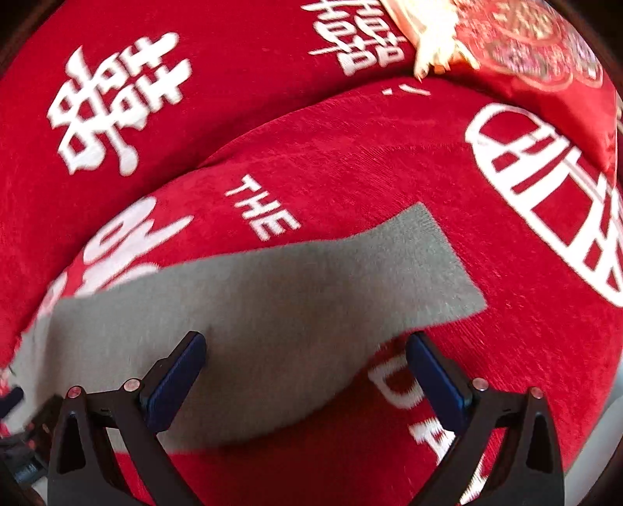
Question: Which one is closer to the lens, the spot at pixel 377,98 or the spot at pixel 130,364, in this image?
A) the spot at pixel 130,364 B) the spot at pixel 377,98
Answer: A

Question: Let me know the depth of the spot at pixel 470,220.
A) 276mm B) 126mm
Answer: B

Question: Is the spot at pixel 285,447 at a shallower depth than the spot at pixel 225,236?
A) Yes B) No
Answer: A

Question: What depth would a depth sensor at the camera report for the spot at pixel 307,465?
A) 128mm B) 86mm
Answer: B

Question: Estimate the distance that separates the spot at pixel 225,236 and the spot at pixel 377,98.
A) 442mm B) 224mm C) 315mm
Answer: B

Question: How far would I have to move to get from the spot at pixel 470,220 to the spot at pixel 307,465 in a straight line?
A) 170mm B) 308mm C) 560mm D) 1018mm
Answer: A

